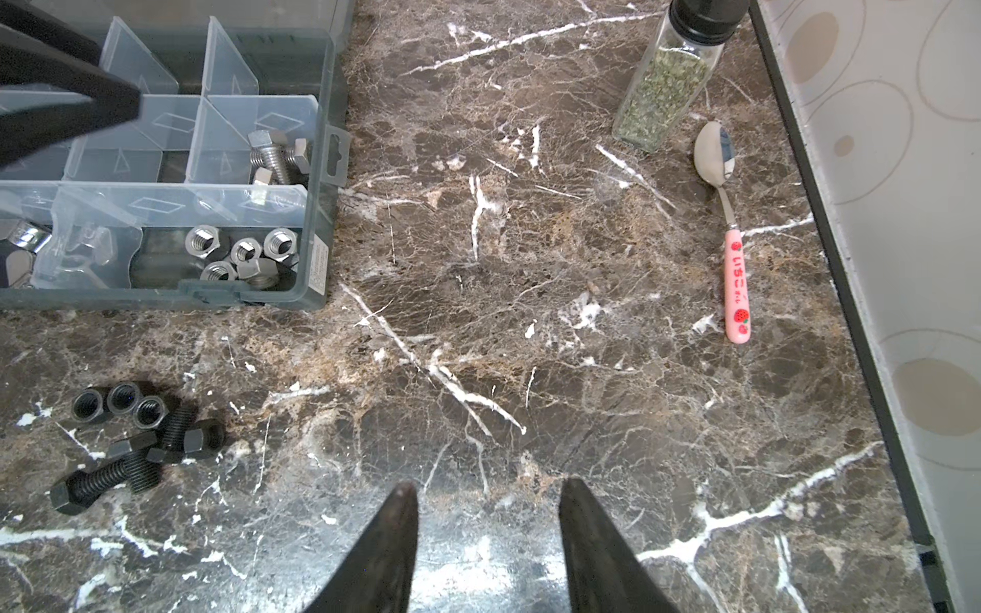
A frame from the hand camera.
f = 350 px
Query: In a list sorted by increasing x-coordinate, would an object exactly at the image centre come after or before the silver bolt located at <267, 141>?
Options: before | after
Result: after
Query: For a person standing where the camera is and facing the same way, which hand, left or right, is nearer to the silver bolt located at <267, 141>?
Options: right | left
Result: left
